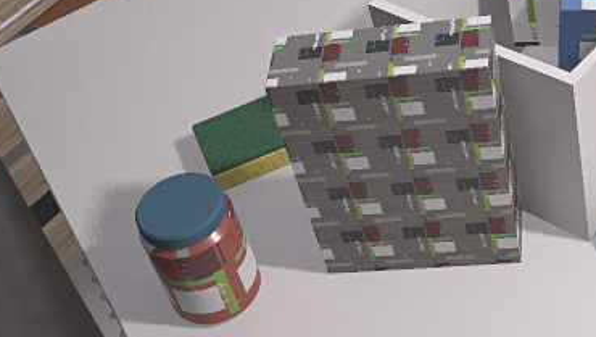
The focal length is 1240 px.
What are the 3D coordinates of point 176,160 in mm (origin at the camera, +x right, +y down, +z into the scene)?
(-115, -7, 1187)

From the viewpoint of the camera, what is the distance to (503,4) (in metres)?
1.123

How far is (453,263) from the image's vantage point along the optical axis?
1.007 meters

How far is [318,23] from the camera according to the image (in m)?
1.285

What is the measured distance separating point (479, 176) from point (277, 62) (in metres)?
0.173

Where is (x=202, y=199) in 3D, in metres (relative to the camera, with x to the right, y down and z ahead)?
(-0.075, 0.024, 0.977)

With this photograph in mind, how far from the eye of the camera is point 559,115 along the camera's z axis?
0.913m

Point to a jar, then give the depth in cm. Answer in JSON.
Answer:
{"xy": [198, 249], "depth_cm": 96.5}

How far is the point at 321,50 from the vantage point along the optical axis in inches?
35.87

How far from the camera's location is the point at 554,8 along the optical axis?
105.0cm

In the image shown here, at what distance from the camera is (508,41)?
1.152 metres

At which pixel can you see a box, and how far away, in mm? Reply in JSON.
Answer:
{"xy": [400, 144], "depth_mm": 919}

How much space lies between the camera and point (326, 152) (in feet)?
3.068
